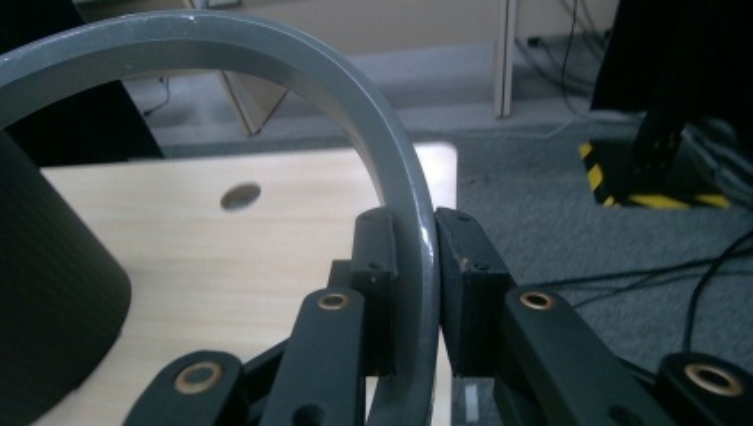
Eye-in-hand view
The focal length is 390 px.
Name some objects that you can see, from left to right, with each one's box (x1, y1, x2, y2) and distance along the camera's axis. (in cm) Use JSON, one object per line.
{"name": "black ribbed container", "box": [0, 138, 131, 424], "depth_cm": 29.0}
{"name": "black monitor", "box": [0, 0, 162, 167], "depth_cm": 152.4}
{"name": "black cable", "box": [524, 247, 753, 288], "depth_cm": 100.3}
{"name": "black cable", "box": [572, 272, 753, 309], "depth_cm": 98.8}
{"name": "black monitor", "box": [591, 0, 753, 146], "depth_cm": 100.5}
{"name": "black cable", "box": [682, 231, 753, 351], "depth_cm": 94.6}

